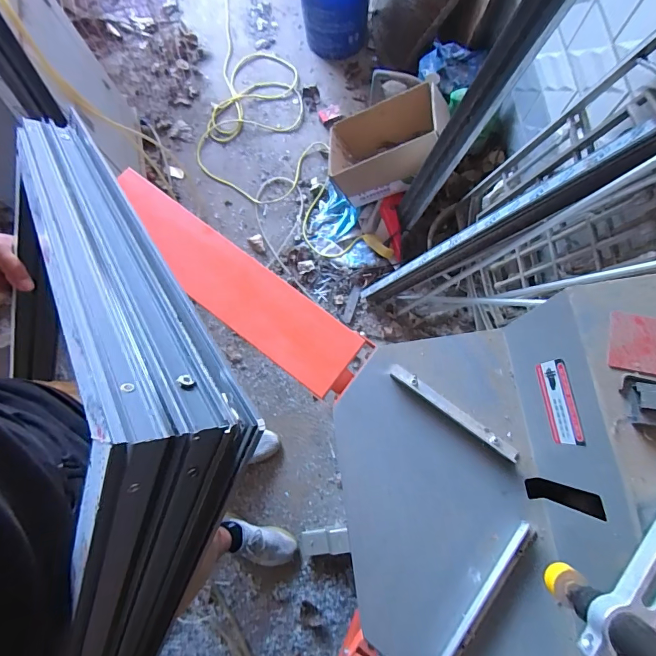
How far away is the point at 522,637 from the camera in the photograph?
1.834 feet

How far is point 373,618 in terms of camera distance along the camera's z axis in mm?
576

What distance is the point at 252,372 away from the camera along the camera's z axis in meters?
1.468

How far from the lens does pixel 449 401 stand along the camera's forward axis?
2.063 feet

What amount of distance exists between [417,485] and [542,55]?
4.219 feet

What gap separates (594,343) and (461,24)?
5.011 ft

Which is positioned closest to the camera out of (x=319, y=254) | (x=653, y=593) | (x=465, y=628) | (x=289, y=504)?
(x=653, y=593)

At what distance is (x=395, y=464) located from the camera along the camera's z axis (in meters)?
0.637

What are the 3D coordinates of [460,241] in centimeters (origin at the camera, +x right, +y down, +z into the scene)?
(36.4, -23.5, 108.0)

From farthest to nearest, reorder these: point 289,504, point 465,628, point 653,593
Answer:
point 289,504 > point 465,628 > point 653,593

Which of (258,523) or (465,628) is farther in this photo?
(258,523)

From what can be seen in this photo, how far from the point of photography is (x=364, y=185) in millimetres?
1444

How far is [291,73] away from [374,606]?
194.3 cm

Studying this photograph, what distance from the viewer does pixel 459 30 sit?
146.5 centimetres

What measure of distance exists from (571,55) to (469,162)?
534mm

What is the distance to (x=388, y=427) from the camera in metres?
0.647

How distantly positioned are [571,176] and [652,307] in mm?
496

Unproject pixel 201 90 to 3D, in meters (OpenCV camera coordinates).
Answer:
(-0.559, -1.051, 1.794)

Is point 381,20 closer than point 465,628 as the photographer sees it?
No

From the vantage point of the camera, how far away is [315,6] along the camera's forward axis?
1.597m

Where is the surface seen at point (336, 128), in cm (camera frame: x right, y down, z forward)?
(3.5, -75.0, 150.7)

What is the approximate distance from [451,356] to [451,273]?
70.2 centimetres

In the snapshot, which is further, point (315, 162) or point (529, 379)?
point (315, 162)
